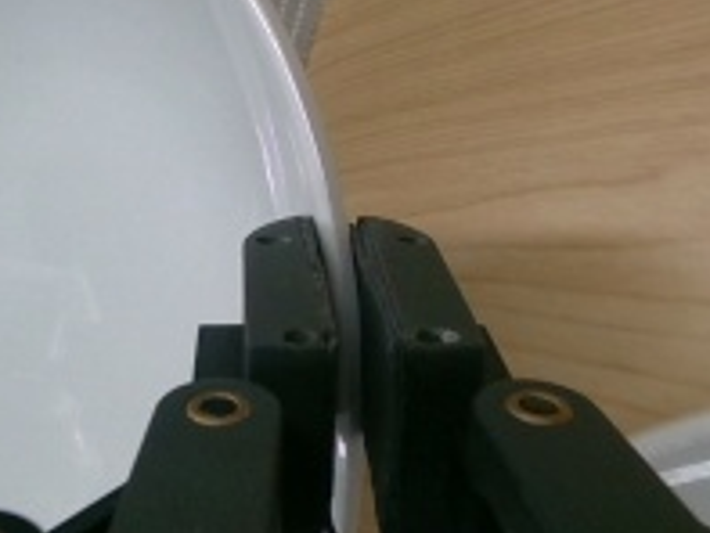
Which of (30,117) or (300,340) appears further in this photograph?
(30,117)

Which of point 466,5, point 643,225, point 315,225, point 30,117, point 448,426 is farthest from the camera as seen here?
point 466,5

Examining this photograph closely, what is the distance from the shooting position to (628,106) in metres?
0.185

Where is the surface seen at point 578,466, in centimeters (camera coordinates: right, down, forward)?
(1.7, 1.6, 6.4)

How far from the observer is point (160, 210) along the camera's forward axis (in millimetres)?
165

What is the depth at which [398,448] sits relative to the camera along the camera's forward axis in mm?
76

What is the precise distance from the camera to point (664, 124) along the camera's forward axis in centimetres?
17.7

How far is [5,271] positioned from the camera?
201 mm

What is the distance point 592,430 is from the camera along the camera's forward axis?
0.227 feet

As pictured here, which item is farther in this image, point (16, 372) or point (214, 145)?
point (16, 372)

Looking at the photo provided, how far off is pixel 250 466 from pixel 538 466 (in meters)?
0.023

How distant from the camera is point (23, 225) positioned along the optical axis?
19.8 centimetres

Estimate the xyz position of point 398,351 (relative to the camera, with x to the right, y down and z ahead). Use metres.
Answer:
(0.004, 0.008, 0.074)

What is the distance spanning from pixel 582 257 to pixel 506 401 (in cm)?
11.5

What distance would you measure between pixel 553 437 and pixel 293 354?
24 mm

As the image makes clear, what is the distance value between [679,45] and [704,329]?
0.217ft

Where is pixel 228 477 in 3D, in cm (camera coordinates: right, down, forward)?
(-1.0, 1.6, 6.1)

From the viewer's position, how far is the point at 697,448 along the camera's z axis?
0.435 ft

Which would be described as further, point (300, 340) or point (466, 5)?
point (466, 5)

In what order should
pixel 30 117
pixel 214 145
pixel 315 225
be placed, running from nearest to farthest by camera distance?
pixel 315 225, pixel 214 145, pixel 30 117

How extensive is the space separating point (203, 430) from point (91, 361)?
0.121 meters

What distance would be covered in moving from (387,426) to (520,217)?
127mm

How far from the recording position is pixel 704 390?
15.4 cm
